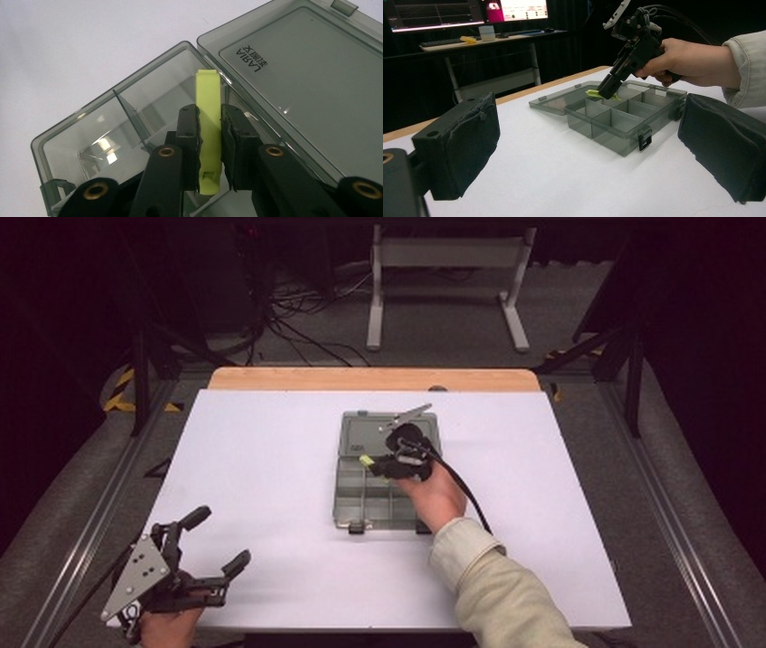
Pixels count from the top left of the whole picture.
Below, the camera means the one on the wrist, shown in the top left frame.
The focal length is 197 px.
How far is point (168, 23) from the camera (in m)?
0.215
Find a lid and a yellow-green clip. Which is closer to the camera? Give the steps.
Lid: at (306, 77), depth ≈ 15.9 cm
Yellow-green clip: at (208, 118), depth ≈ 9.1 cm
Compare the depths: 9.1 < 15.9
Answer: yellow-green clip
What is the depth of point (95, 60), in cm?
20.8
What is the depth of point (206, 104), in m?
0.091
